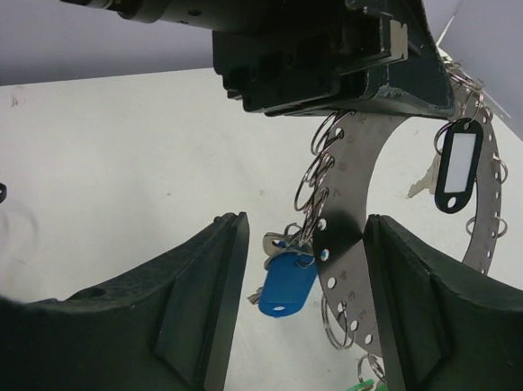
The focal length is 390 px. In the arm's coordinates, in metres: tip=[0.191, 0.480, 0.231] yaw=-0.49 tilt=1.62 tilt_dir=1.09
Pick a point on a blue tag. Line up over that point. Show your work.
Blue tag: at (292, 271)
Where the gripper would land: (306, 222)
Gap right in the picture ≈ -0.003 m
Gap up in the picture ≈ -0.016 m
Picture right, in the arm's axes = (cos(yaw), sin(yaw)) = (cos(-0.49), sin(-0.49)) = (0.882, -0.471)
Picture up, in the arm's axes = (-sin(yaw), cos(yaw)) = (0.471, 0.882)
Move = gap right * picture right + gap up * picture up = -0.003 * (0.882, -0.471) + (-0.016) * (0.471, 0.882) = (-0.010, -0.013) m
Target = tip + move = (0.191, 0.480) + (-0.010, -0.013) = (0.181, 0.467) m
Length of the move = sqrt((-0.010)^2 + (-0.013)^2) = 0.016 m
Lined up to begin with (within 0.02 m)? 0.016 < 0.02, so yes
